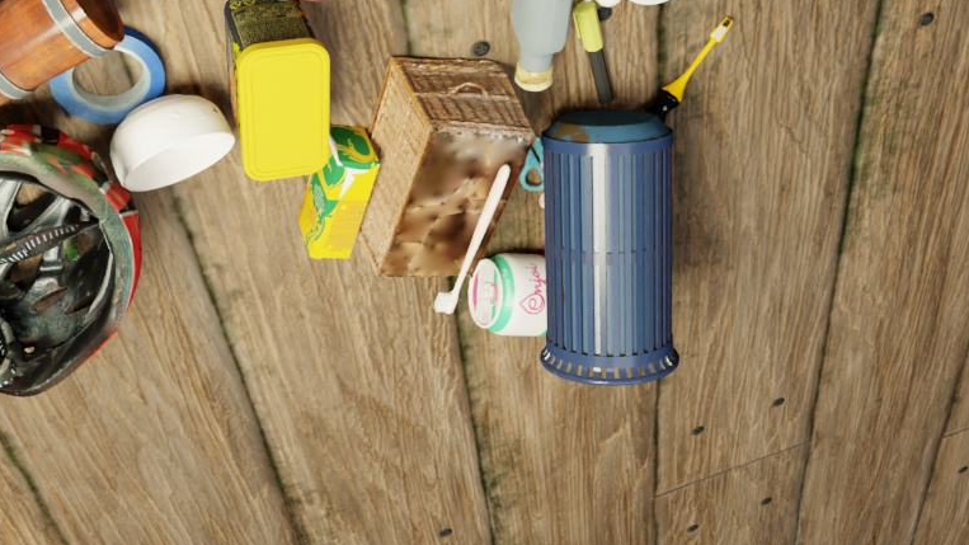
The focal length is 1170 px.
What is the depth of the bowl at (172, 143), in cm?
100.1
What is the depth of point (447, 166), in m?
1.042
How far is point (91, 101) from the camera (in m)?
0.972
